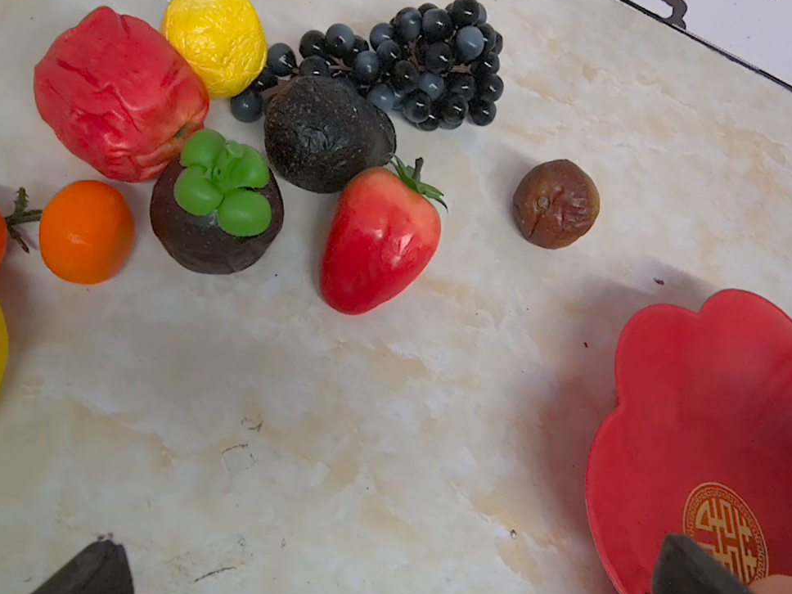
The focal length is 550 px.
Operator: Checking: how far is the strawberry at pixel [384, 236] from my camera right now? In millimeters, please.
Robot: About 277mm
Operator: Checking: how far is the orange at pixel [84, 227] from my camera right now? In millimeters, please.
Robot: About 235mm
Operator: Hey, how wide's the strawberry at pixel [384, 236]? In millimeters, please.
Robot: About 55mm
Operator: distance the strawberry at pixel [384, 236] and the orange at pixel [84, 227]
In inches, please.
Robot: About 5.3in
